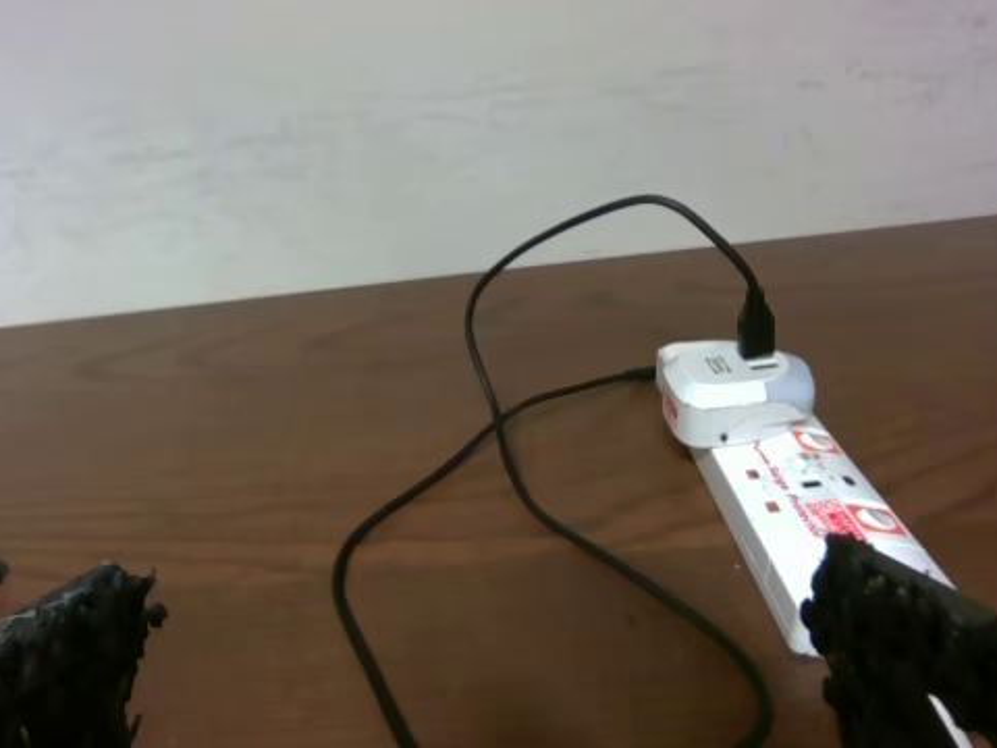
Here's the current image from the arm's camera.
Moving the white adapter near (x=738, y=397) the least distance sideways to touch a side border, which border, left or right, would it touch?

right

If this photo were flipped left to right, which half would the white adapter appear in, left or right?

left

